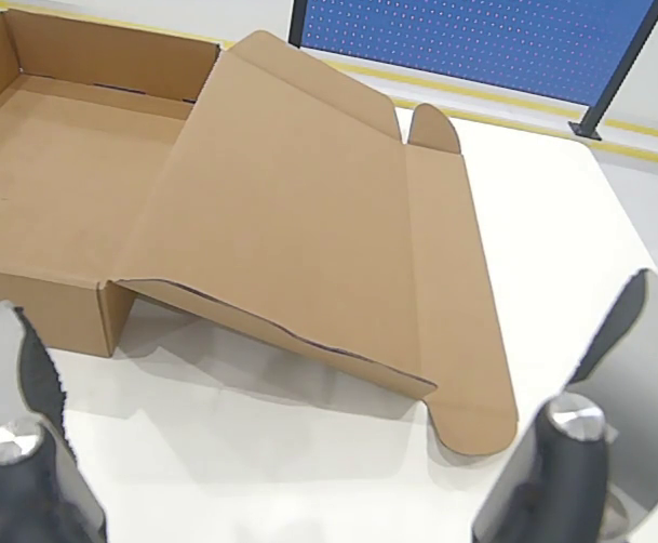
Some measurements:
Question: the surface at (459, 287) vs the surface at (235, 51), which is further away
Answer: The surface at (235, 51)

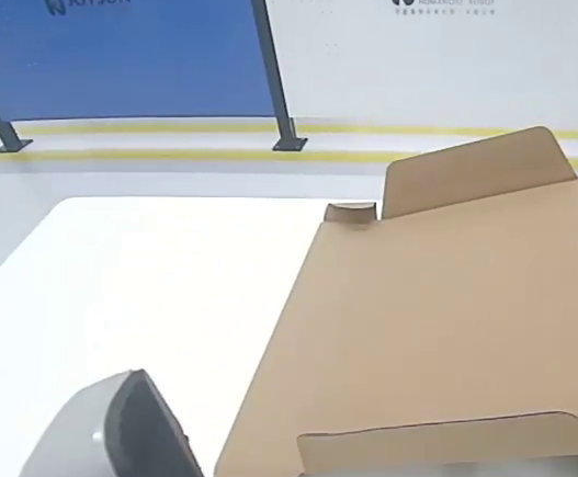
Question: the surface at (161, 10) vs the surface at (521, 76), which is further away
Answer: The surface at (161, 10)

